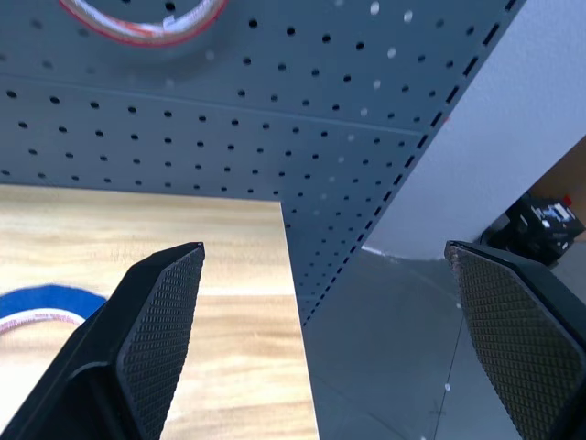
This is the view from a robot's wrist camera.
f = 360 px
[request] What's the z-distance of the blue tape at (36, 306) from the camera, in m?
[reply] 0.238 metres, roughly.
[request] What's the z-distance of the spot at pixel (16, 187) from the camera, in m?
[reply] 0.308 metres, roughly.
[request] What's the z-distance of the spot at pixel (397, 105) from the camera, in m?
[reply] 0.300 metres, roughly.
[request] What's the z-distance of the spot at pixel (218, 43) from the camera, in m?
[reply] 0.232 metres, roughly.
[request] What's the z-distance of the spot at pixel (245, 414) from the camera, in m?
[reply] 0.224 metres, roughly.
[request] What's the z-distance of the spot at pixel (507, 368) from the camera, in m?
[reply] 0.076 metres, roughly.
